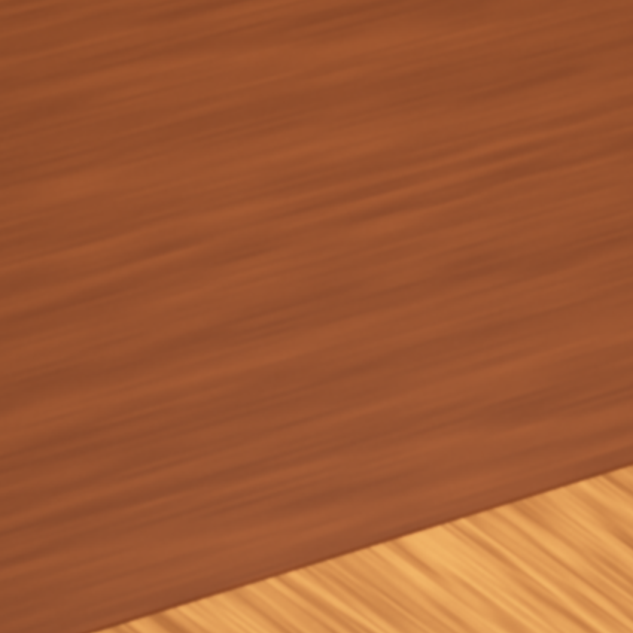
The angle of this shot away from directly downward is 9 degrees.
